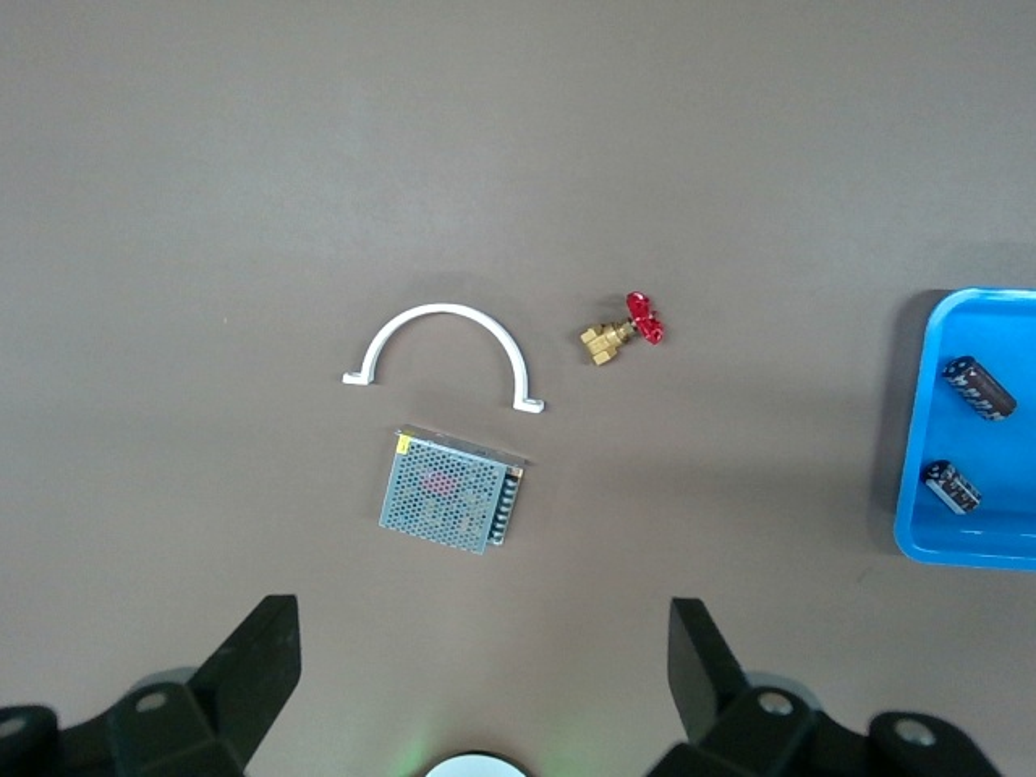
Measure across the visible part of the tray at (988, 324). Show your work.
Physical size ≈ 26.3 cm
Opposite edges: (965, 288), (965, 565)
Apparent size = 565 - 288 = 277 px
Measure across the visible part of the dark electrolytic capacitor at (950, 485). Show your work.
Physical size ≈ 5.6 cm
Opposite edges: (930, 465), (973, 509)
Apparent size = √((973 - 930)² + (509 - 465)²) = 62 px
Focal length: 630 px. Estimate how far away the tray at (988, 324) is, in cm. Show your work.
Distance = focal length × physical size / apparent size = 630 × 26.3 / 277 = 59.8 cm
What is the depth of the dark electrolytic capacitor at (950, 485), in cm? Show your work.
Distance = focal length × physical size / apparent size = 630 × 5.6 / 62 = 56.9 cm
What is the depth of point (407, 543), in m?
0.670
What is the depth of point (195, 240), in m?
0.629
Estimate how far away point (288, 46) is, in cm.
58.9
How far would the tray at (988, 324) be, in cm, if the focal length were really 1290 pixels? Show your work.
Distance = focal length × physical size / apparent size = 1290 × 26.3 / 277 = 122.5 cm
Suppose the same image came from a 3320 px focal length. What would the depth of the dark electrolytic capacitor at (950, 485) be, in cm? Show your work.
Distance = focal length × physical size / apparent size = 3320 × 5.6 / 62 = 299.9 cm
